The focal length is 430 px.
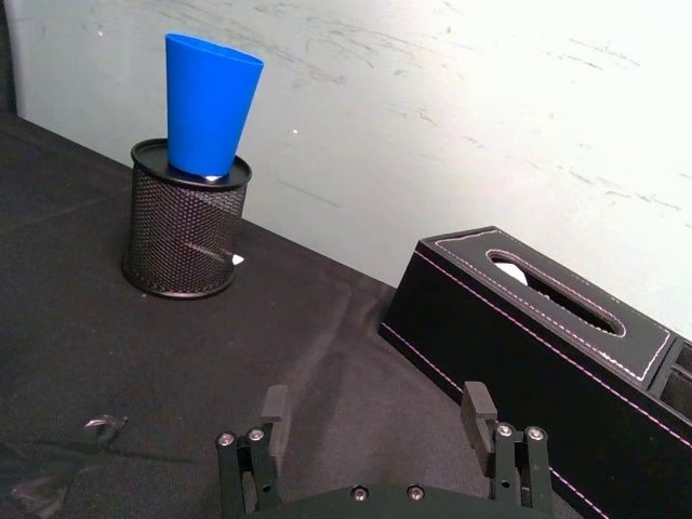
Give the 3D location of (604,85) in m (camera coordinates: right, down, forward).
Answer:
(0.318, -0.214, 0.517)

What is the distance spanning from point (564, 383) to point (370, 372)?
0.432 ft

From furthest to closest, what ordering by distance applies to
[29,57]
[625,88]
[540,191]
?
[29,57], [540,191], [625,88]

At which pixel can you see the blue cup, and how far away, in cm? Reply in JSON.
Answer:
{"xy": [209, 105], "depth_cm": 26.6}

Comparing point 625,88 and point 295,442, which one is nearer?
point 295,442

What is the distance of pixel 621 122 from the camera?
52.5 cm

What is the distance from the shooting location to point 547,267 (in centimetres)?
38.2

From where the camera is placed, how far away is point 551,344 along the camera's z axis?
267 millimetres

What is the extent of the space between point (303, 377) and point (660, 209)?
524mm

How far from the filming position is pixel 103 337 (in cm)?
27.1

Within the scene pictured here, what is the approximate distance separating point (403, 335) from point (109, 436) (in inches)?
8.50

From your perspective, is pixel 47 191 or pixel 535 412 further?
pixel 47 191

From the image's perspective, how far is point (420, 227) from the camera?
0.67 m

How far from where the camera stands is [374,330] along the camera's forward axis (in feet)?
1.21

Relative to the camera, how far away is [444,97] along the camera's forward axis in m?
0.59

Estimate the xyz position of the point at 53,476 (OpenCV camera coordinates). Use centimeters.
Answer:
(-13.4, 9.9, 19.4)

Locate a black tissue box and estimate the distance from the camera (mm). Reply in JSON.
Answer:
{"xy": [540, 345], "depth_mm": 273}

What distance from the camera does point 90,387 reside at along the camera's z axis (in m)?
0.24

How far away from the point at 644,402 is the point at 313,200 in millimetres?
558
